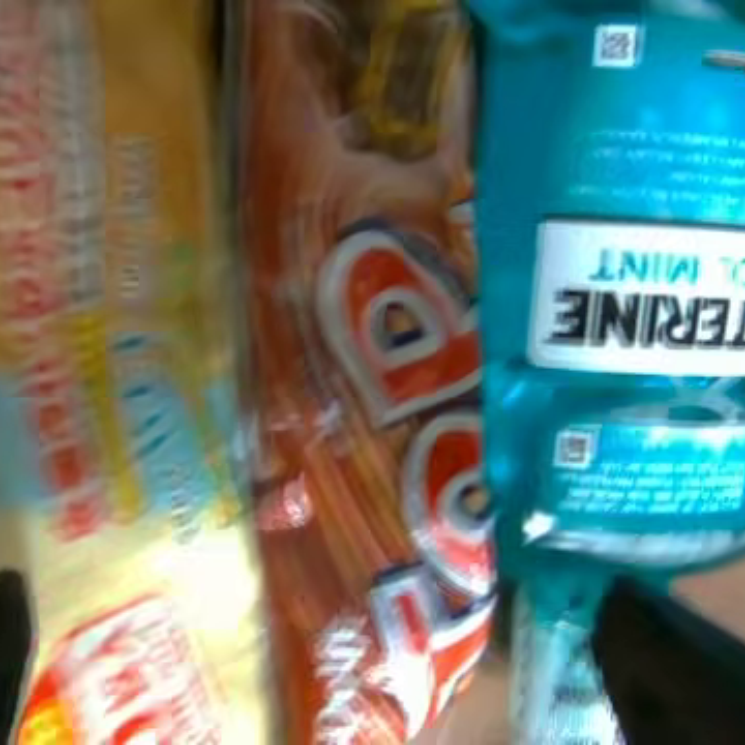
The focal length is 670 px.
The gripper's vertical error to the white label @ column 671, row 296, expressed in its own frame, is 4 centimeters up.
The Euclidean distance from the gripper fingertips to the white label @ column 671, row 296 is 8 centimeters.
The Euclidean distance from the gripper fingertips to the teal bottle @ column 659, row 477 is 6 centimeters.
